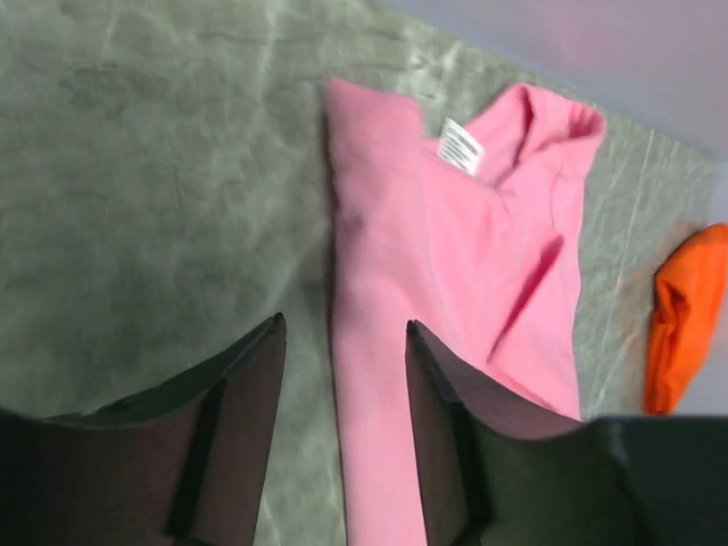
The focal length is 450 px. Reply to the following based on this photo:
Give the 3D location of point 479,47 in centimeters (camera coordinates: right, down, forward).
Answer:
(6.2, -12.2, 23.5)

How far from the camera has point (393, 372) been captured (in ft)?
0.660

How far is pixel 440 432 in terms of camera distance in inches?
3.29

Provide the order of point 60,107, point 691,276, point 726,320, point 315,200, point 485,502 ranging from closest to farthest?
point 485,502, point 60,107, point 315,200, point 691,276, point 726,320

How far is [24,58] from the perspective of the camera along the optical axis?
0.368 feet

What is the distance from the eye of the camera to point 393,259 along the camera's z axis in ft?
0.599

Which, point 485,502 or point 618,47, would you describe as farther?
point 618,47

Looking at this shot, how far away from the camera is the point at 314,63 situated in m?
0.169

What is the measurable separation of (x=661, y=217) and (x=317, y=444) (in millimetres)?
497

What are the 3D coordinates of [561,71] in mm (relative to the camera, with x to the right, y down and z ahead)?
(126, -130, 280)

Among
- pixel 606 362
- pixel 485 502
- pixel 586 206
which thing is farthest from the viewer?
pixel 606 362

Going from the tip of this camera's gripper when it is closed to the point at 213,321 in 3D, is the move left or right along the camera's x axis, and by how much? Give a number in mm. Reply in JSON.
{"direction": "left", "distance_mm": 47}

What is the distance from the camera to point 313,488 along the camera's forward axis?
20.3cm

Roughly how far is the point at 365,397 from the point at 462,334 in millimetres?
76

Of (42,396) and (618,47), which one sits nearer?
(42,396)

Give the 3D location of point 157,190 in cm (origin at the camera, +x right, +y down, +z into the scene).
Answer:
(-6.4, -2.7, 13.8)

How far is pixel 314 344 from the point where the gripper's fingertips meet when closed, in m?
0.045

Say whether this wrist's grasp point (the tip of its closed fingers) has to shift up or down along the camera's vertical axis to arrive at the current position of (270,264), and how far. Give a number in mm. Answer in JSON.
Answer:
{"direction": "up", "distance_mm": 22}

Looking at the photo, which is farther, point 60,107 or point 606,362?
point 606,362

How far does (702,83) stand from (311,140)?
0.303 metres

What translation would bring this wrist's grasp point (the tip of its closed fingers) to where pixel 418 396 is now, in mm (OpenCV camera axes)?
(20, 14, -33)

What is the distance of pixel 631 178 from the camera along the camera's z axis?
1.381 feet

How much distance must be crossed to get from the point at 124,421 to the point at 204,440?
1.7 centimetres

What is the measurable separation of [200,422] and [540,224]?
0.267 meters

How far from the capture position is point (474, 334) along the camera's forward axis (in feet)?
0.854

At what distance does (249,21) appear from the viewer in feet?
0.490

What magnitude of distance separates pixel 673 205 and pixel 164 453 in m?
0.630
